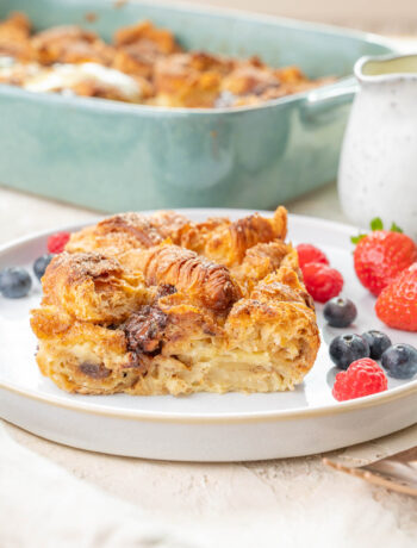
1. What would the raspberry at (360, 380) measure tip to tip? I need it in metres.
About 0.019 m.
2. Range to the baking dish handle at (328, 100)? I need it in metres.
About 0.617 m.
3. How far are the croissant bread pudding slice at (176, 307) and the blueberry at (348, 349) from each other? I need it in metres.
About 0.067 m.
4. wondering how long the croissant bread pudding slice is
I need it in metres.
About 0.100 m.
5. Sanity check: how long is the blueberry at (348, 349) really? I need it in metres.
About 0.014 m.
